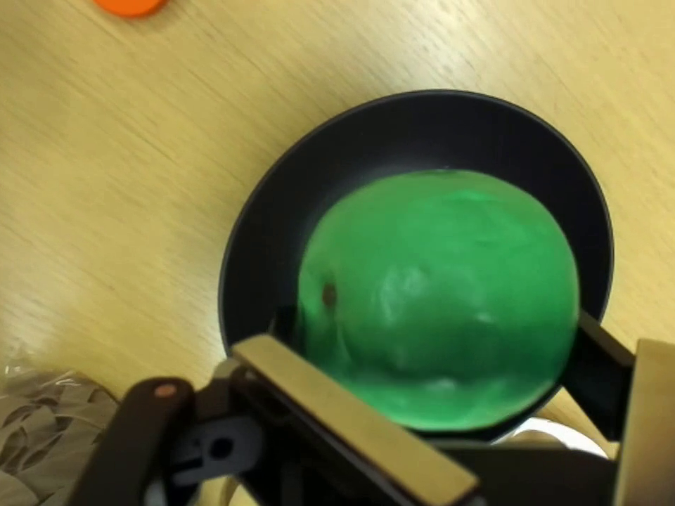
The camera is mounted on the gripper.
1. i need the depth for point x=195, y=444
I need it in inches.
about 4.1 inches
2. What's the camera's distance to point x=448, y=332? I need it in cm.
about 12.0 centimeters
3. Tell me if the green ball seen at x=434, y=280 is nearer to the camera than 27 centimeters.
yep
